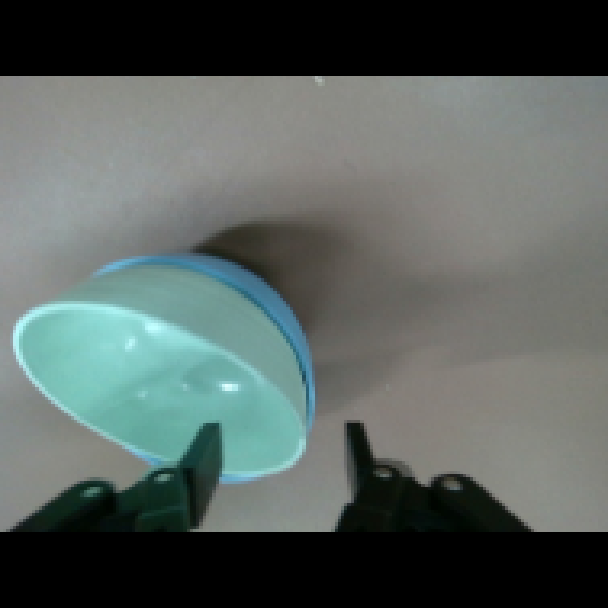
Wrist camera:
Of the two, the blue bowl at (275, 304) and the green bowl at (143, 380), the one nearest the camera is the blue bowl.
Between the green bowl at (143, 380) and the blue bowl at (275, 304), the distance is 10.8 cm.
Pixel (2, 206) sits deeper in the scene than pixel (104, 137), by 2.9 cm.
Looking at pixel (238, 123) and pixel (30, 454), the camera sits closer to pixel (238, 123).
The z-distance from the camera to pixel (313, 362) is 22.4 cm.
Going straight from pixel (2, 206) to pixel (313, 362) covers 21.0 cm.
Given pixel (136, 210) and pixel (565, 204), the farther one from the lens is pixel (136, 210).
